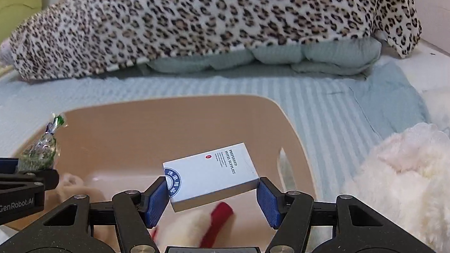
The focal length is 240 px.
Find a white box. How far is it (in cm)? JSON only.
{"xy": [200, 179], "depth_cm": 13.4}
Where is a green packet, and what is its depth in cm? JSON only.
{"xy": [40, 155], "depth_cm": 16.9}
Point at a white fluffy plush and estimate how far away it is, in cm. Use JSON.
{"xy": [412, 177], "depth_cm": 16.2}
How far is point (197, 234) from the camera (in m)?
0.198
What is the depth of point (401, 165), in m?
0.183
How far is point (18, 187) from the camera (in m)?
0.103
